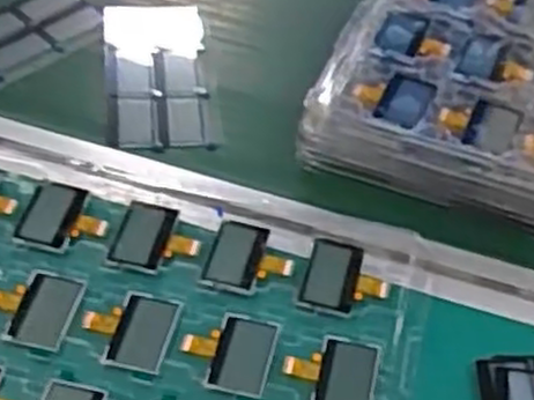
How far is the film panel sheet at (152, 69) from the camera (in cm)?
59.1
